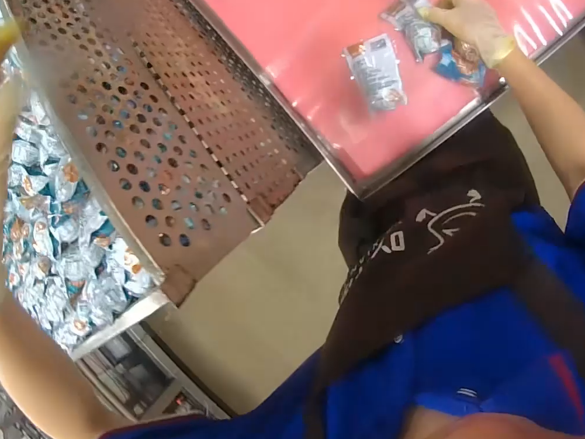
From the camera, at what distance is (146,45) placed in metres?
0.418

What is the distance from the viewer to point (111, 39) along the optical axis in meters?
0.375

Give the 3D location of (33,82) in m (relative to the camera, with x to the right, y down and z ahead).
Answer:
(-0.255, -0.127, 0.266)

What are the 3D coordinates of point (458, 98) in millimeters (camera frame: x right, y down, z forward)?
(294, -207, 560)

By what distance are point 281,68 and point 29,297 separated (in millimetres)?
635

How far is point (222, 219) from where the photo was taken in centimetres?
37.4

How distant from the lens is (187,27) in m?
0.539

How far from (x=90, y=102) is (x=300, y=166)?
1.146ft

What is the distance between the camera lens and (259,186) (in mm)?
462

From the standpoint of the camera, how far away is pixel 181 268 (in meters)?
0.303

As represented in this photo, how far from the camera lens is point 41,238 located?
0.381 metres

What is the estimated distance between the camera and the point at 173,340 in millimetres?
2318

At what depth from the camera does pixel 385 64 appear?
0.503 m

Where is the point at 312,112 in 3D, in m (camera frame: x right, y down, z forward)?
(0.036, -0.188, 0.617)
